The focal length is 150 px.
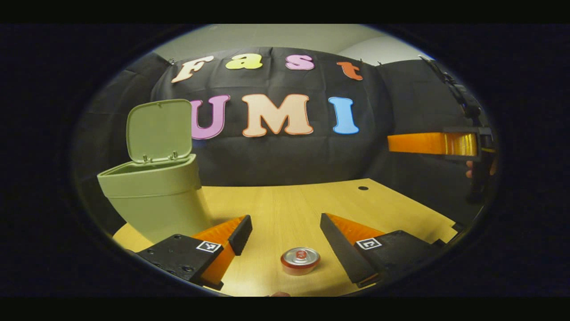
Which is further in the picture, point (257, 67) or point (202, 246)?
point (257, 67)

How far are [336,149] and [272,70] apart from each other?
0.602m

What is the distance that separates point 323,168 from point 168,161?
2.210ft

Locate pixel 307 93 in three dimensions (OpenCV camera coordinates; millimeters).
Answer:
(113, -401, 636)

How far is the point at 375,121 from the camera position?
624mm

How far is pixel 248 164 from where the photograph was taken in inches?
27.63

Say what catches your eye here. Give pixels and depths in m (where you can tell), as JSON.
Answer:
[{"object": "green desktop bin", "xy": [156, 196]}, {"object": "pop can", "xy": [300, 260]}, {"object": "wooden desk", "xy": [289, 205], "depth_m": 0.541}]

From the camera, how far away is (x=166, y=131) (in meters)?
0.245

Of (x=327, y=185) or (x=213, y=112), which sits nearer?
(x=213, y=112)

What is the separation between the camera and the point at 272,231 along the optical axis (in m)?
0.372

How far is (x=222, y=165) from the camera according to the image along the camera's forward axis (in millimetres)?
699

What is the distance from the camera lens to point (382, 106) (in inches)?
23.55

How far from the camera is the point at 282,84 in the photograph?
626 mm

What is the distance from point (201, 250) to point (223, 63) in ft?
3.114

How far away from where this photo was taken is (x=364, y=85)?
0.598 m

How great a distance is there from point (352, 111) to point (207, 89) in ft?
2.580

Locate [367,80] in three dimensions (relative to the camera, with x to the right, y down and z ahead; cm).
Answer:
(48.1, -54.0, 58.5)

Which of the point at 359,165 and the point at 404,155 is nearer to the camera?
the point at 404,155
